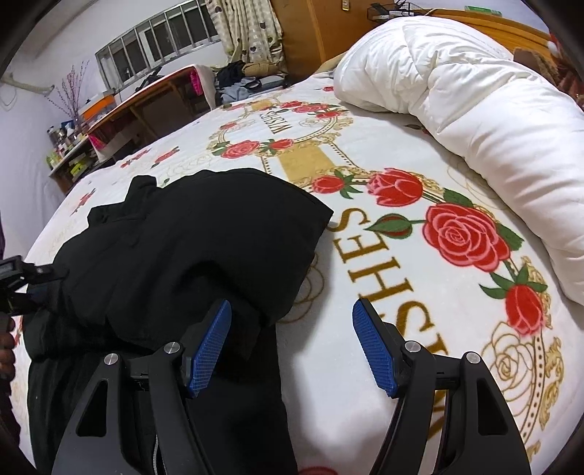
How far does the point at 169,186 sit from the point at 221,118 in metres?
0.65

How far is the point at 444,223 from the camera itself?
22.5 centimetres

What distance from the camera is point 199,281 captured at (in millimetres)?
148

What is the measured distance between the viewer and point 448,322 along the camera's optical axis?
15.3 cm

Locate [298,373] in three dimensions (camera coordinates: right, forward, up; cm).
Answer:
(0.6, 16.0, -10.3)

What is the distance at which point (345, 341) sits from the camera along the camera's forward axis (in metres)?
0.17

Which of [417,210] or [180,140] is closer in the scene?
[417,210]

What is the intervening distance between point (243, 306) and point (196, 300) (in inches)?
1.33

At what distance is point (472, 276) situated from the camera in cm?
17.2

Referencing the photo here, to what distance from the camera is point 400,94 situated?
322 millimetres

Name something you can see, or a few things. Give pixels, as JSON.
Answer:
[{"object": "rolled white duvet", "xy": [475, 110]}, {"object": "jacket", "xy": [190, 249]}, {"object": "bedspread", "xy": [365, 292]}]

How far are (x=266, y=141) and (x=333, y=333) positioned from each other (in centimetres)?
44.4

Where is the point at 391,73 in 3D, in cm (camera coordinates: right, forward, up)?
(18.7, 29.1, 31.7)

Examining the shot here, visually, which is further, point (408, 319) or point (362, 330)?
point (408, 319)

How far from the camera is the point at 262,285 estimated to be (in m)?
0.16

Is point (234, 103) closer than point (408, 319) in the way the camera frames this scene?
No

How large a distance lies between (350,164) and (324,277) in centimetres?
22.3

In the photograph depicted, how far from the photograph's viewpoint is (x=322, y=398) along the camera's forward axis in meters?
0.14
